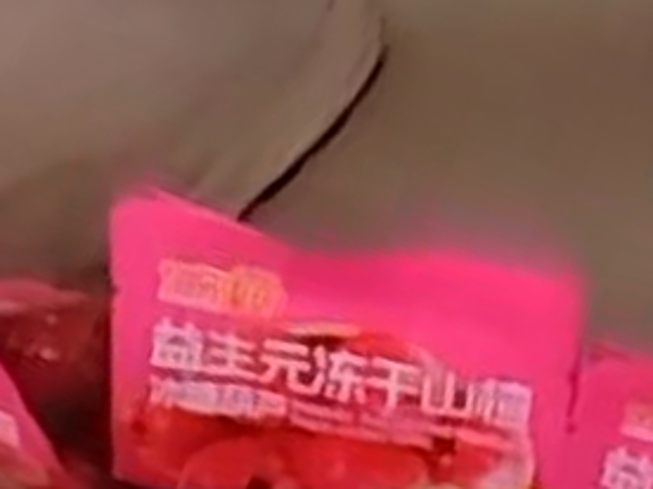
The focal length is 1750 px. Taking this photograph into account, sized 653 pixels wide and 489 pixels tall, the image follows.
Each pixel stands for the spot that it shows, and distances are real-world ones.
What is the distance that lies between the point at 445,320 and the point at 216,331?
1.59 inches

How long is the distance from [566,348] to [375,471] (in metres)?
0.046

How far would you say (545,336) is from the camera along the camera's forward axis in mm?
284

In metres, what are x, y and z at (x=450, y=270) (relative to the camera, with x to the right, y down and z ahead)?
(0.020, 0.004, 0.285)

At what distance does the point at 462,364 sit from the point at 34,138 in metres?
0.136

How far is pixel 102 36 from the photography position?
39.0 cm

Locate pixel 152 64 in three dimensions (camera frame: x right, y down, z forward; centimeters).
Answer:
(-4.2, -4.3, 42.4)

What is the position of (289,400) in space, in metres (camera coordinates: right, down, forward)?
(-0.006, 0.027, 0.305)

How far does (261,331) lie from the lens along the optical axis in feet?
0.982

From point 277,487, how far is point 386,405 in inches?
1.14

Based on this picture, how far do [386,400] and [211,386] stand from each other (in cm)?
3.1

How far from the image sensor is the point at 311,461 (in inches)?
12.26

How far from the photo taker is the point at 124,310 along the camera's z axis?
11.90 inches

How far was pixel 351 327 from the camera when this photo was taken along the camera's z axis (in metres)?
0.295

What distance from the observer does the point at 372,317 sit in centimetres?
29.3

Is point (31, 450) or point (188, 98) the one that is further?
point (188, 98)

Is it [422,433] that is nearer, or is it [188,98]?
[422,433]

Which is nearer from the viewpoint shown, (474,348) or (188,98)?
(474,348)

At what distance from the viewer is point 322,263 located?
11.44 inches

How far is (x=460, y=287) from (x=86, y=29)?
0.133 m

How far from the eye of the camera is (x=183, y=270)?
29.7cm
